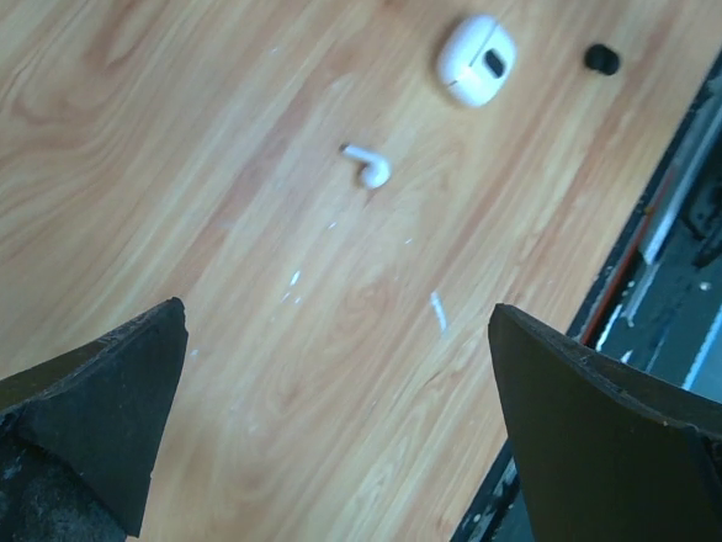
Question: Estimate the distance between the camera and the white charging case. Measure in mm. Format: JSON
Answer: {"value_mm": 324}

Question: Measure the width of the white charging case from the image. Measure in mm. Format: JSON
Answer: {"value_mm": 53}

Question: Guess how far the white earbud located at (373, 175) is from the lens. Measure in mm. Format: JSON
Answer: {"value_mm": 315}

